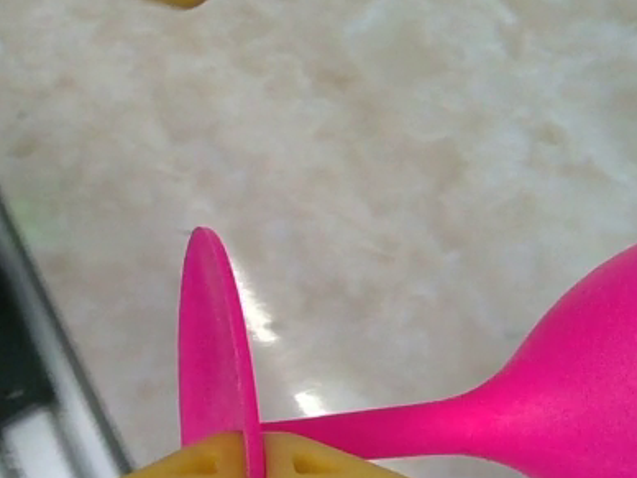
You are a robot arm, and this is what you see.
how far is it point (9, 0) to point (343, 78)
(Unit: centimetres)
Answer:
22.9 cm
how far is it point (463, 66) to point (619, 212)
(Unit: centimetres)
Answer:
11.2 cm
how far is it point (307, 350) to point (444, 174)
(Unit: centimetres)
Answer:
11.5 cm
